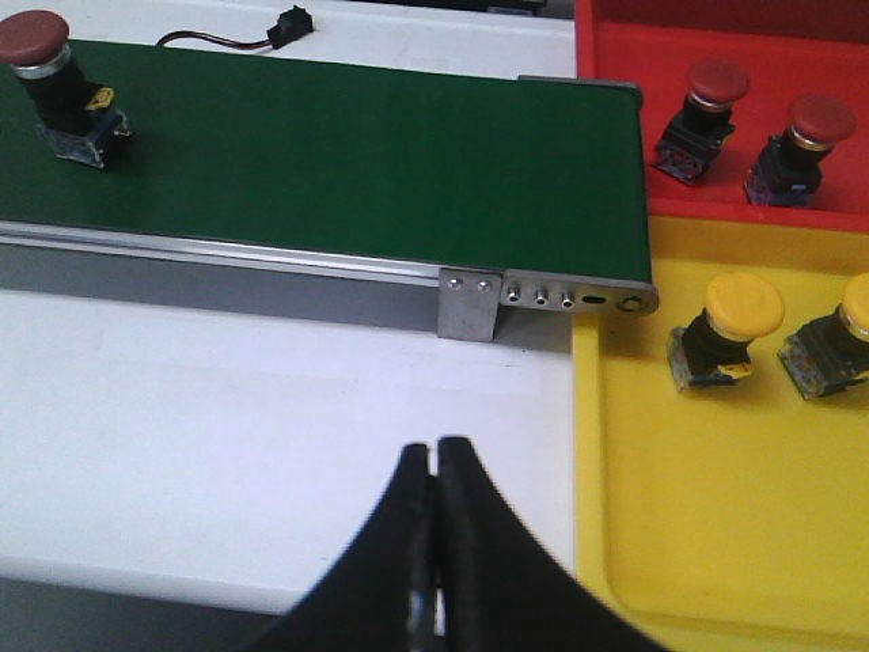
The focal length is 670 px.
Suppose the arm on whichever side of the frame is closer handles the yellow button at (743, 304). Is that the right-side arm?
yes
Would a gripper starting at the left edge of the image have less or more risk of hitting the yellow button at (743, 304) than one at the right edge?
less
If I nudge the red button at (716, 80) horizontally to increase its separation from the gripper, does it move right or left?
right
